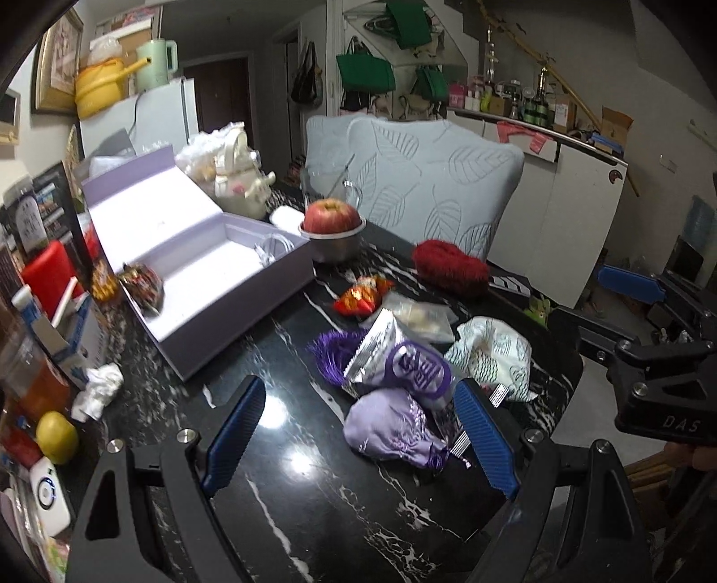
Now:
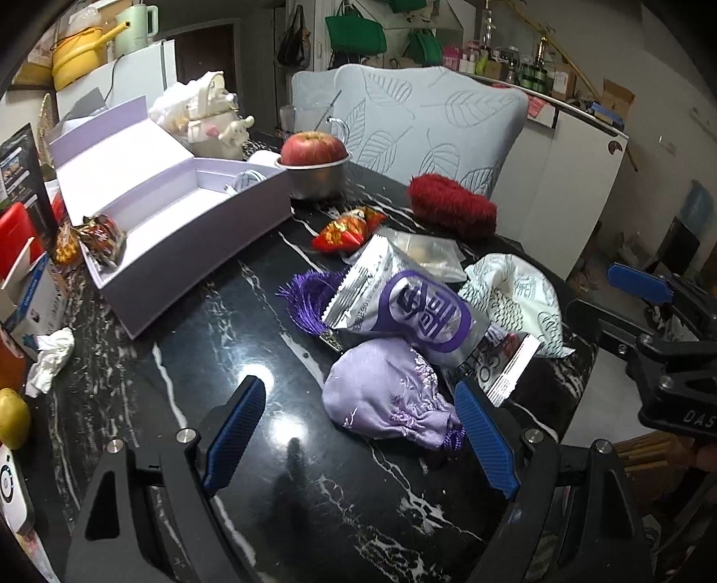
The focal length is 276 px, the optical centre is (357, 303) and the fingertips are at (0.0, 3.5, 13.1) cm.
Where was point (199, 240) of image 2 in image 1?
[238, 301]
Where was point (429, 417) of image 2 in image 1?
[418, 444]
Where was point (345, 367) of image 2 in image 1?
[360, 409]
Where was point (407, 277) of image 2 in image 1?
[405, 346]
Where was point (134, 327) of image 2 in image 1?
[183, 370]
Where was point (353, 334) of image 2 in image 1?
[367, 386]
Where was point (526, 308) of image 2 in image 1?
[501, 362]
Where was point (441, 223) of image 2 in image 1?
[440, 285]
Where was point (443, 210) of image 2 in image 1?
[442, 275]
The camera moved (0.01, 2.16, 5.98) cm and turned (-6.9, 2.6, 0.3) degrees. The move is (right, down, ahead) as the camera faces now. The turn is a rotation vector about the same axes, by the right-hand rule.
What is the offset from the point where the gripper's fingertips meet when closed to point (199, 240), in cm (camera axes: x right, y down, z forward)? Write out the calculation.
Same point in image 1: (238, 301)
Lens distortion: too large to triangulate
Depth by eye ≈ 20.5 cm
Right of the camera ≈ -13.6 cm
Down from the camera ≈ -5.4 cm
From the fingertips = (right, down, depth) - fingertips = (-13.6, -5.4, 20.5) - (0.0, 3.5, 13.1) = (-13.6, -8.9, 7.4) cm
Would the fingertips close on that exact spot? no
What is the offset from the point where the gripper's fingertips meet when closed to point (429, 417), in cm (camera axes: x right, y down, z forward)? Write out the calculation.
Same point in image 1: (418, 444)
Lens distortion: too large to triangulate
Depth by eye ≈ 11.7 cm
Right of the camera ≈ 3.4 cm
Down from the camera ≈ 5.3 cm
From the fingertips = (right, down, depth) - fingertips = (3.4, 5.3, 11.7) - (0.0, 3.5, 13.1) = (3.4, 1.8, -1.4) cm
Would the fingertips close on that exact spot? maybe
